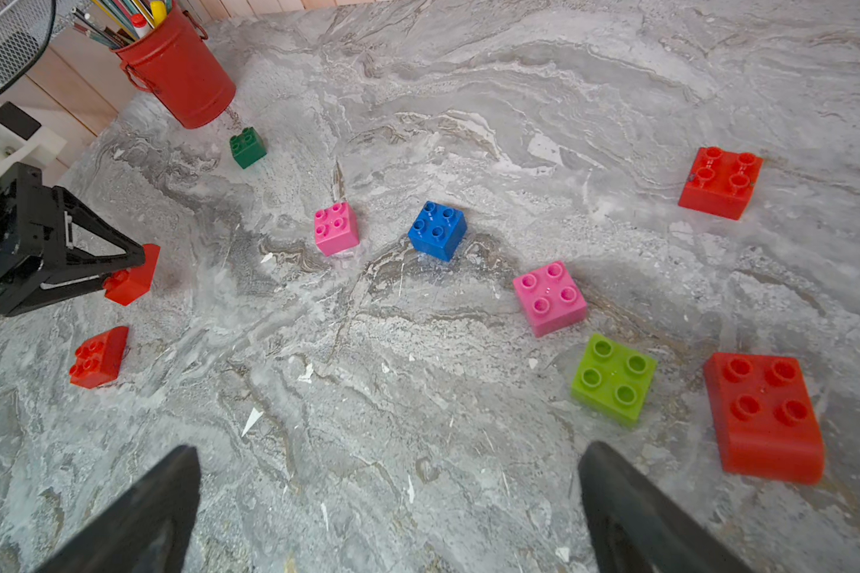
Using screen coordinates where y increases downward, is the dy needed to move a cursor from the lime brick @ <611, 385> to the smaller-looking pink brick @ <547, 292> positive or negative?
negative

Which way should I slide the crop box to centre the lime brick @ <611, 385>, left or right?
right

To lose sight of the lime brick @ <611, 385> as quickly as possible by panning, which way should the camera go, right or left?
left

